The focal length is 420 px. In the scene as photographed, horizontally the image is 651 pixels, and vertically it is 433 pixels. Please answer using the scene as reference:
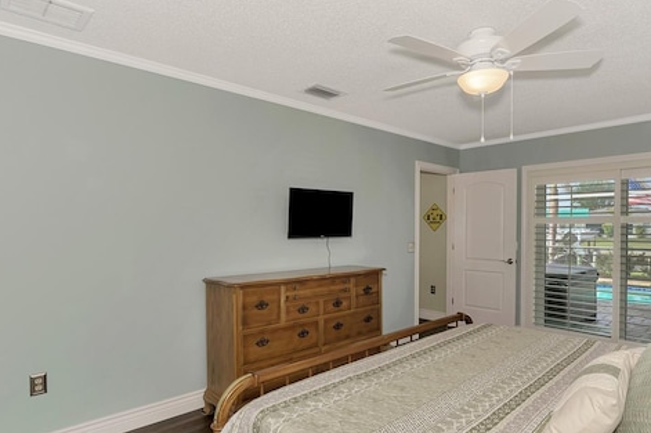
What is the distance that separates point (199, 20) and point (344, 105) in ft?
5.87

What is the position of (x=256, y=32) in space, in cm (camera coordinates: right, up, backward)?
(-39, 104, -240)

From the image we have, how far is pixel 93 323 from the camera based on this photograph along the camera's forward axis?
8.76 ft

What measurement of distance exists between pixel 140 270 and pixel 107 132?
3.03 feet

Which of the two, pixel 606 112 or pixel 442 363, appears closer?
pixel 442 363

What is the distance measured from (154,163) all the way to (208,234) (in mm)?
634

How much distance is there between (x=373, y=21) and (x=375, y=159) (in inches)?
89.5

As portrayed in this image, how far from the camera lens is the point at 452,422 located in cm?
150

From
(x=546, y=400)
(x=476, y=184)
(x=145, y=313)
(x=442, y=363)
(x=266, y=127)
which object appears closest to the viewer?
(x=546, y=400)

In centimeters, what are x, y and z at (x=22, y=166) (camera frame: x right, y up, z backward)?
(-172, 28, -245)

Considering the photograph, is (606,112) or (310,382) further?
(606,112)

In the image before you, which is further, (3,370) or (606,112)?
(606,112)

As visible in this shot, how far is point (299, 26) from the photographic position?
2.33 meters

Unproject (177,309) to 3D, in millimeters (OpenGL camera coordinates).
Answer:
(-1054, -663, -3036)

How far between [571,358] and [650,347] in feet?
2.35

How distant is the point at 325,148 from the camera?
3.98 metres

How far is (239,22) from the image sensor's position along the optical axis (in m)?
2.30

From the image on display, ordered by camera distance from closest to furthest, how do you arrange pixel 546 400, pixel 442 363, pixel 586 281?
pixel 546 400, pixel 442 363, pixel 586 281

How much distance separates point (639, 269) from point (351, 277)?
2883 millimetres

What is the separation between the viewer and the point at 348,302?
11.9 feet

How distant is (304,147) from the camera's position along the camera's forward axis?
12.5ft

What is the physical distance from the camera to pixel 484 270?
508 cm

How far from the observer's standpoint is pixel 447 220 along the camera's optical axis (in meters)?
5.48
